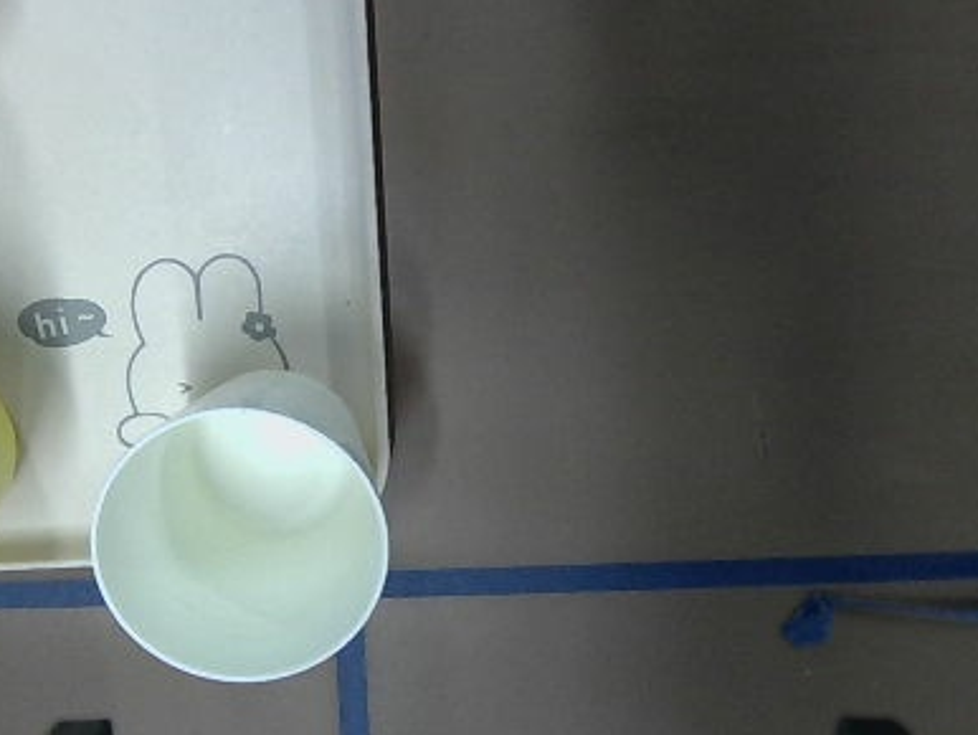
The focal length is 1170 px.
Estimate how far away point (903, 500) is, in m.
0.389
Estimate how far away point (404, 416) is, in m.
0.385
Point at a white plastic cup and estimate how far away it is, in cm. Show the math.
Location: (239, 543)
Edges: (97, 582), (374, 489)
Apparent span = √((374 − 97)² + (582 − 489)²) = 292 px
Real span ≈ 8.7 cm
Depth = focal length × real span ÷ apparent span = 1170 × 8.7 ÷ 292 = 34.9 cm
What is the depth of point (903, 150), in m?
0.364
